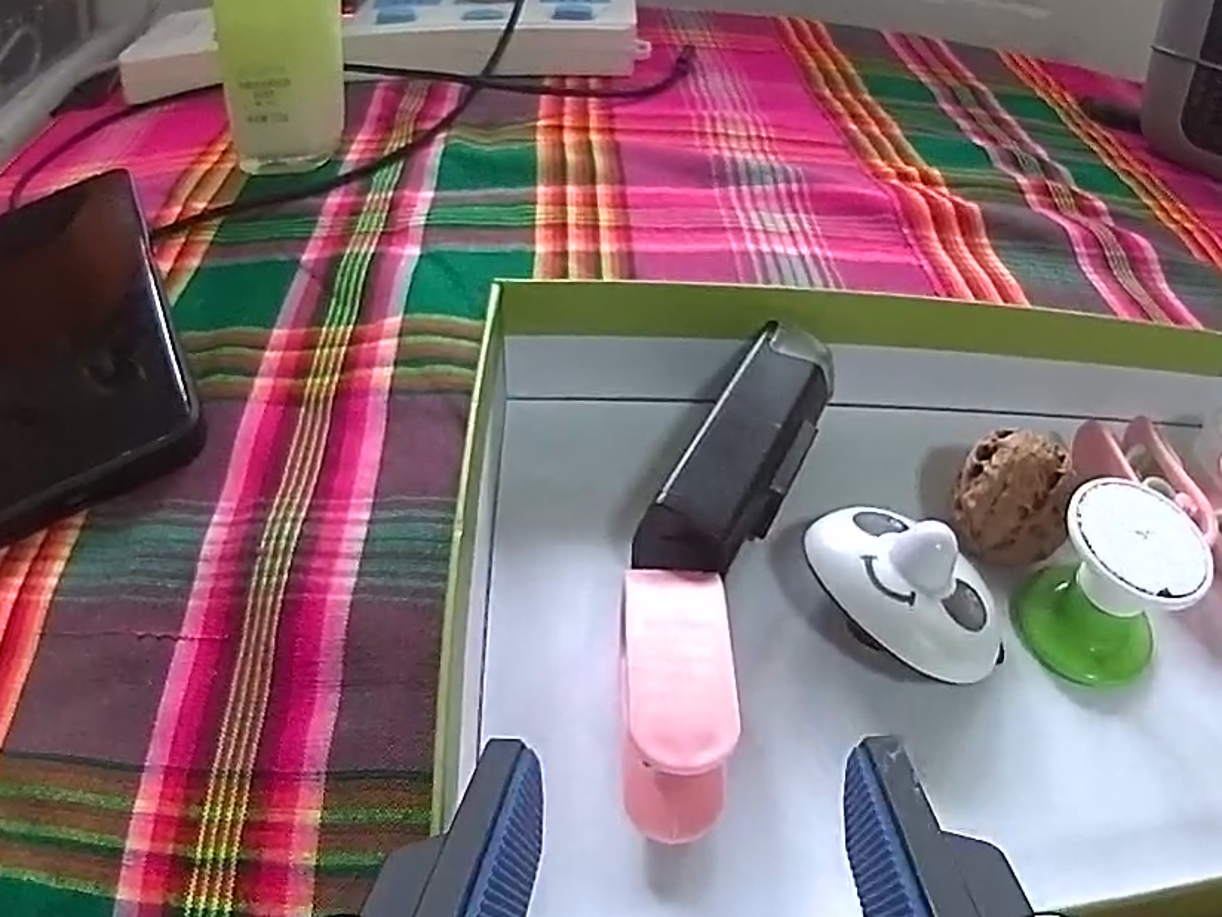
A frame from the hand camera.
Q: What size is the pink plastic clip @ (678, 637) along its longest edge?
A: 47 mm.
